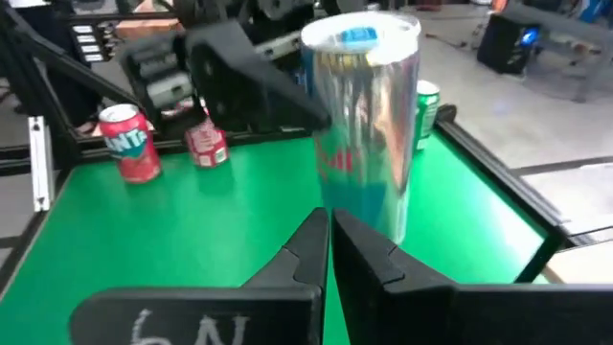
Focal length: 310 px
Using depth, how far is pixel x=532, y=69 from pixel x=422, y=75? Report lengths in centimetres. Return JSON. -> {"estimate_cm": 116.3}
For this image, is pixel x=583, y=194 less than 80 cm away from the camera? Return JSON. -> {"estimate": false}
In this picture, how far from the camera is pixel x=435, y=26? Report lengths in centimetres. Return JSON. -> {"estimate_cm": 422.8}
